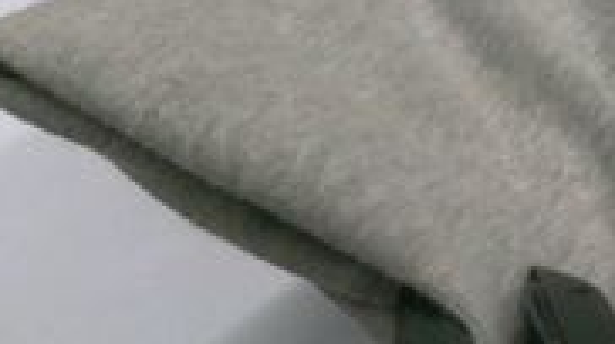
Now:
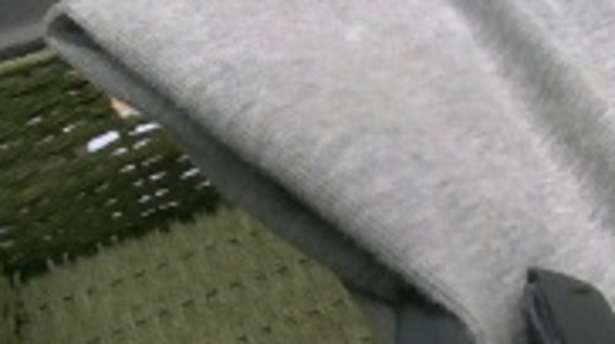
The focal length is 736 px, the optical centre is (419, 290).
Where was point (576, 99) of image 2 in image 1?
moved
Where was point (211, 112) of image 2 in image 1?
moved
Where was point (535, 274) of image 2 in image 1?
moved
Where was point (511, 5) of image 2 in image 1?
moved
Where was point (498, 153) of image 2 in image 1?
moved
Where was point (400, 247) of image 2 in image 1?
moved
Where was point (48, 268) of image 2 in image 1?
out of view
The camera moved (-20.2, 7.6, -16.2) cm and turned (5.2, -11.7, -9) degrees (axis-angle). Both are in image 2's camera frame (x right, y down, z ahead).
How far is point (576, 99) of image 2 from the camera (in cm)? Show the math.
In image 1: it moved, so can't triangulate
Depth by eye ~ 13.3 cm
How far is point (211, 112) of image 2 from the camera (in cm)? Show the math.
In image 1: it moved, so can't triangulate
Depth by eye ~ 9.7 cm
